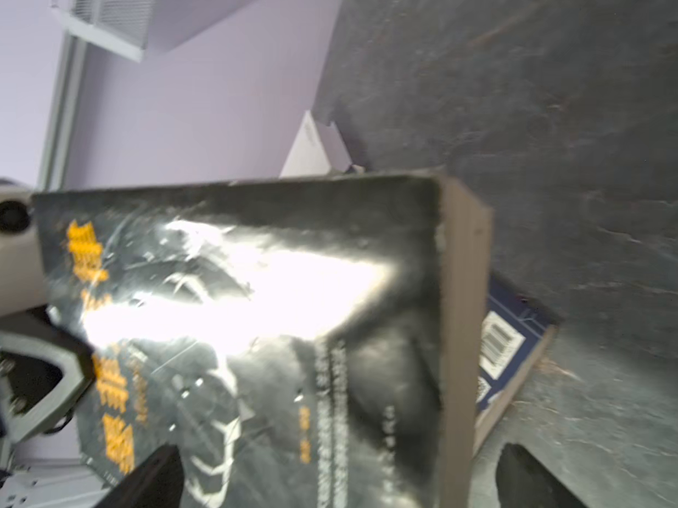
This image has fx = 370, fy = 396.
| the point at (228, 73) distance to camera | 26.3 inches. |
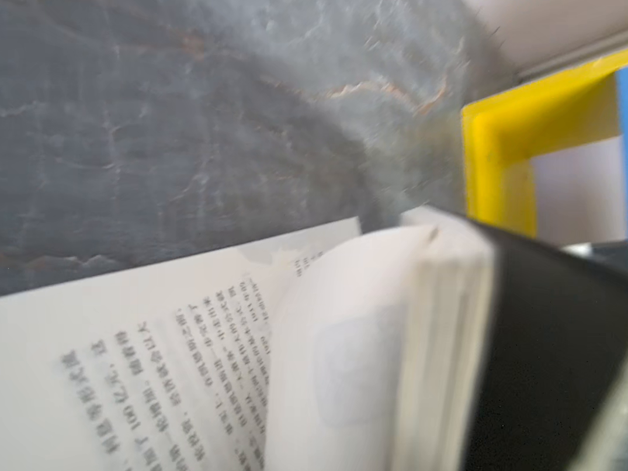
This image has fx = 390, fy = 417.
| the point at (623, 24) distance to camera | 19.4 inches. |
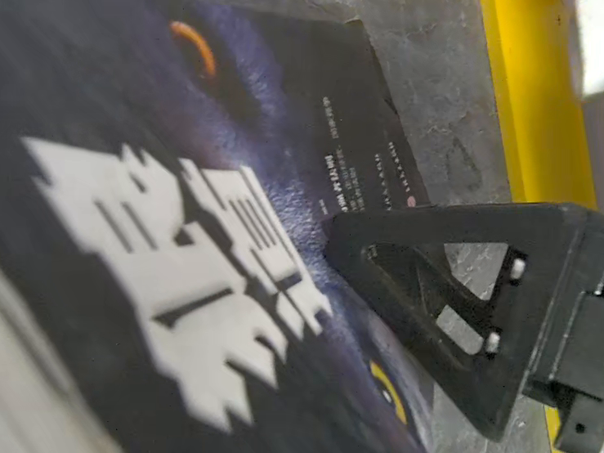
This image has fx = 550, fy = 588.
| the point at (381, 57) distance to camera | 11.9 inches. |
